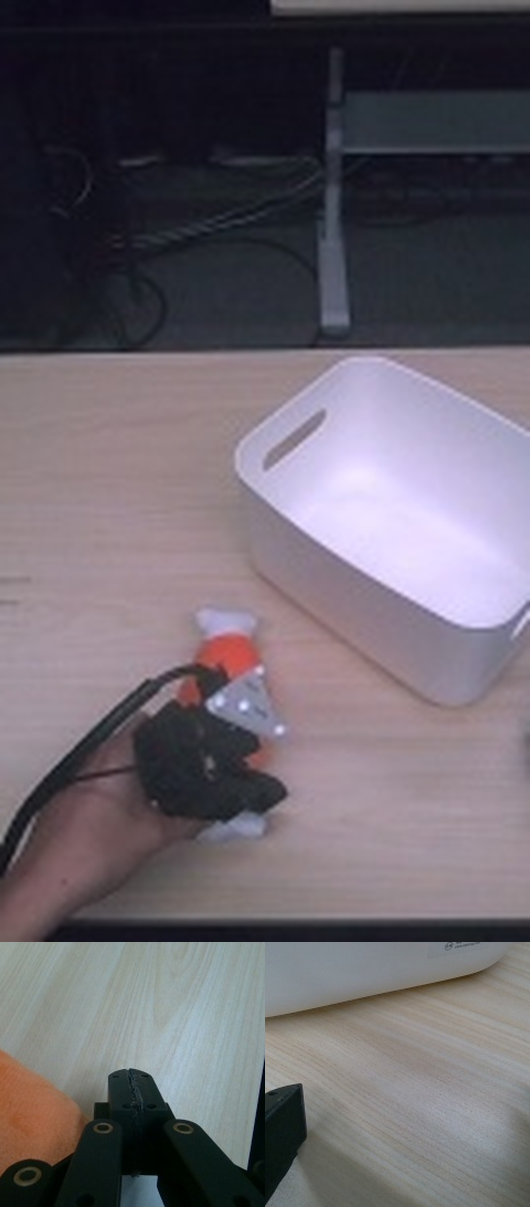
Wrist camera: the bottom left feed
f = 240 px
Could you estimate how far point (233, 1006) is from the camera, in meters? Approx. 0.162 m.
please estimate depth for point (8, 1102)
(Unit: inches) Approx. 4.2 in.
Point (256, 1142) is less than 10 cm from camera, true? No.
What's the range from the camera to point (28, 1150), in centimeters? Approx. 8.8 cm.
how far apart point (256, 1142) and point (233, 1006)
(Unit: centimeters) Approx. 15.5 cm.
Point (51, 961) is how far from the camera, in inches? Approx. 5.4 in.
